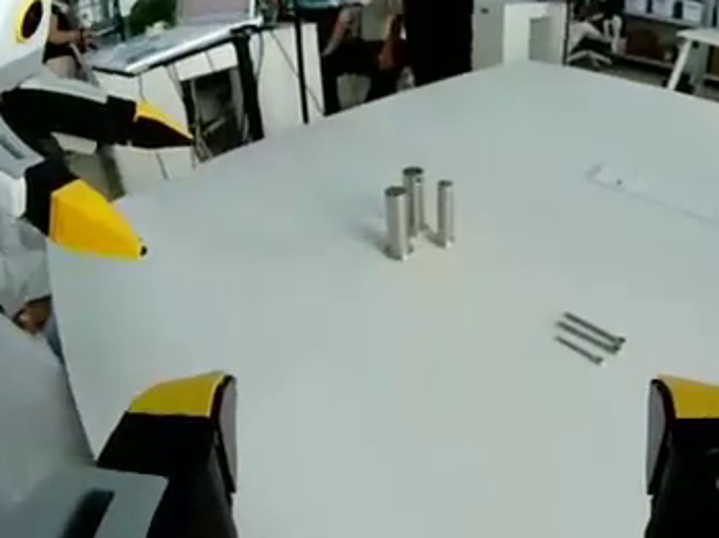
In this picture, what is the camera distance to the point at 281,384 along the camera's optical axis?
292 millimetres

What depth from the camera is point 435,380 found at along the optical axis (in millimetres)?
284

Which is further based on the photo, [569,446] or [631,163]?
[631,163]

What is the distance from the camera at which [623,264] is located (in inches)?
13.62

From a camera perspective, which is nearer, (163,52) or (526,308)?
(526,308)

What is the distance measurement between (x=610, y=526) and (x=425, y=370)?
160mm

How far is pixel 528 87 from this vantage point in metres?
0.828

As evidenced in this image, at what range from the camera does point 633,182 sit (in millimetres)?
463

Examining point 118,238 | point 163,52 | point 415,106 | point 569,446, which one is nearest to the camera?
point 118,238

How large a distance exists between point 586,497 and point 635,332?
5.73 inches

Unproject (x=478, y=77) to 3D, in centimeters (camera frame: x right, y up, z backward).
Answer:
(27.1, 43.8, -91.0)

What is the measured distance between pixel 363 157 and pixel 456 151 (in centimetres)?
12.9

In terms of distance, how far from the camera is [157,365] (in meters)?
0.309

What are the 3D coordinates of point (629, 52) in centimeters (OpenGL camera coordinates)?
(315.4, 246.1, -395.4)

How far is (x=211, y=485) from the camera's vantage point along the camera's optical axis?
8.4cm

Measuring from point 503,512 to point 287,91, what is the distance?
7.406ft

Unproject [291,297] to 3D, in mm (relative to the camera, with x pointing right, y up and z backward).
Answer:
(-57, -25, -364)

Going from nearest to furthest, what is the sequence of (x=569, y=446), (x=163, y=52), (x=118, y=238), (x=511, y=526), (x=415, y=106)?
1. (x=118, y=238)
2. (x=511, y=526)
3. (x=569, y=446)
4. (x=163, y=52)
5. (x=415, y=106)

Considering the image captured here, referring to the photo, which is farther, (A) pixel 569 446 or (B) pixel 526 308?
(B) pixel 526 308

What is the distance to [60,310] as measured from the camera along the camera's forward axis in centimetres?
36.2

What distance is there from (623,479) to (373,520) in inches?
5.54

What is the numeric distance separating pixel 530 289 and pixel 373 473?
7.83 inches

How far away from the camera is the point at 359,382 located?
0.290 meters
